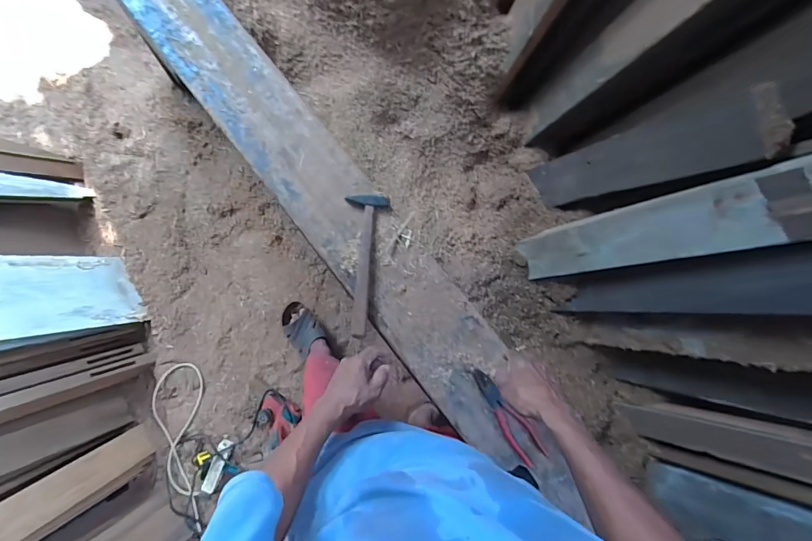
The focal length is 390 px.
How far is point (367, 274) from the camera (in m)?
0.739
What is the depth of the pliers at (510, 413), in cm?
72.2
